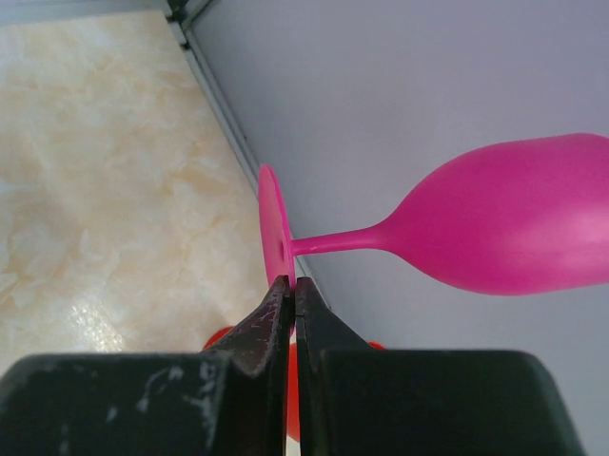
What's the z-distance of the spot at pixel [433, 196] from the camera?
6.8 in
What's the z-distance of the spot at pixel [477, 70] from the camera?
11.1 in
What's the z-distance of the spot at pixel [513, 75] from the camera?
10.6 in
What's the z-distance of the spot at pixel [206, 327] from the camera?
14.1 in
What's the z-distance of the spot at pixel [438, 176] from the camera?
7.1 in
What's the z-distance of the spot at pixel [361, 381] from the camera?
1.3 in
